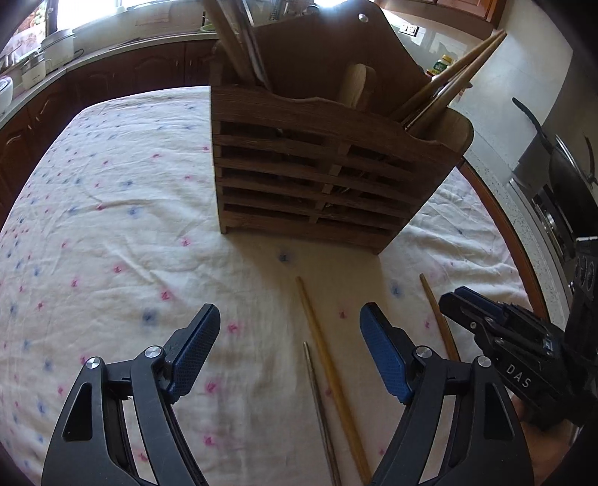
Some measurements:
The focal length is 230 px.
[request] Distance of the spot at (380, 265) from the lens (m)? A rough figure will do. Tell me briefly.
[reply] 0.19 metres, roughly.
[request] Need the closer of the spot at (335, 135) and the spot at (267, 185) to the camera. Tell me briefly.
[reply] The spot at (335, 135), by the look of it.
[request] Tell me the distance from the camera to the spot at (396, 384). (Unit: m) A rough figure will do. Tell me briefly.
[reply] Maybe 0.07 metres.
